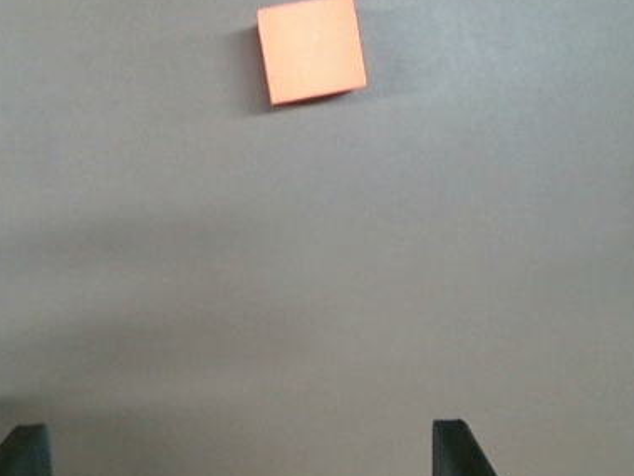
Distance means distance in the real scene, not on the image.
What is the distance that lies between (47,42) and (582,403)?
489 millimetres

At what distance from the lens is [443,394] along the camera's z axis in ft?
1.692

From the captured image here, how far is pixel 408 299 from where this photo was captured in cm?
50.0

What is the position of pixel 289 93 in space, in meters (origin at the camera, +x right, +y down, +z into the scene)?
(-0.018, -0.093, 0.409)

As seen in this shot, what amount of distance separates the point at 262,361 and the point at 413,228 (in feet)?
0.499

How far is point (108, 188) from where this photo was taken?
0.469 meters

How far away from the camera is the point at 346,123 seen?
47.4 centimetres

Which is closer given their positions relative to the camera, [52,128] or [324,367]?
[52,128]

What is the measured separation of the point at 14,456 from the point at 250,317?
36.2 centimetres

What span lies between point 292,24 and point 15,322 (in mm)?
301

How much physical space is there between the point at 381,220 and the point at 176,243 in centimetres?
15.3

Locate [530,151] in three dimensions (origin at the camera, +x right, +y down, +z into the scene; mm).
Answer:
(159, -65, 487)

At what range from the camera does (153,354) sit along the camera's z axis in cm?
49.4

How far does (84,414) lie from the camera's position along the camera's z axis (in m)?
0.498

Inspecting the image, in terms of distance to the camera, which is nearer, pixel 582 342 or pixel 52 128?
pixel 52 128

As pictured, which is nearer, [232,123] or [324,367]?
[232,123]

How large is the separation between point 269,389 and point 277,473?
6.9 centimetres

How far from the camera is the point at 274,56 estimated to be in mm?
405

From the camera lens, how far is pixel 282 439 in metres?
0.513

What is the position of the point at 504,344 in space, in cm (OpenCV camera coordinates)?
(14.3, 8.1, 51.2)

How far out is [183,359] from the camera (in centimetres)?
49.6
